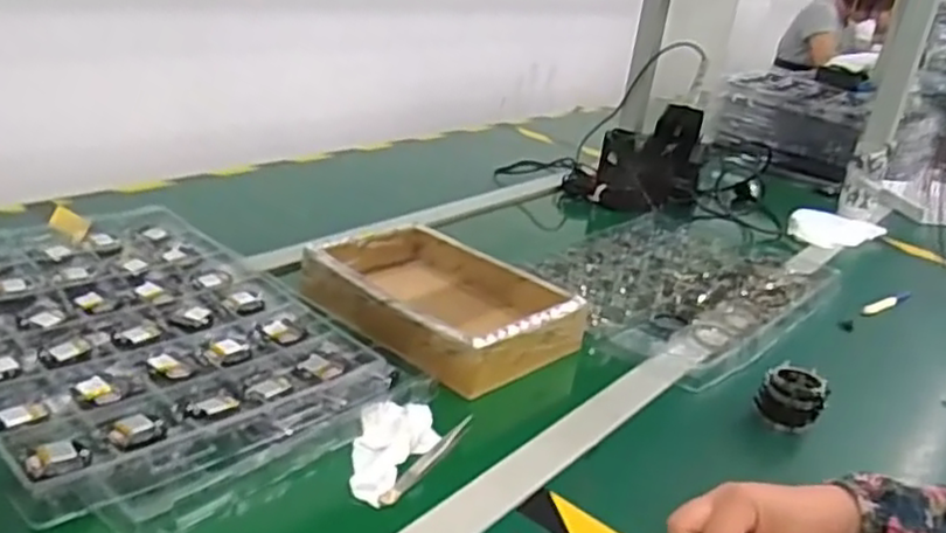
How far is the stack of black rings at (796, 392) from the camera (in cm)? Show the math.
Edge pixels: (762, 380), (822, 411)
Real size across the view: about 6.6 cm
Size in the image = sqrt((822 - 762)^2 + (411 - 380)^2) = 68 px
Focal length: about 790 px
Depth = focal length * real size / size in the image = 790 * 6.6 / 68 = 76.7 cm
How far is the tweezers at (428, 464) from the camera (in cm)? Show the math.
Edge pixels: (381, 506), (472, 416)
Real size across the view: about 10.4 cm
Size in the image = sqrt((472 - 381)^2 + (506 - 416)^2) = 128 px
Depth = focal length * real size / size in the image = 790 * 10.4 / 128 = 64.2 cm
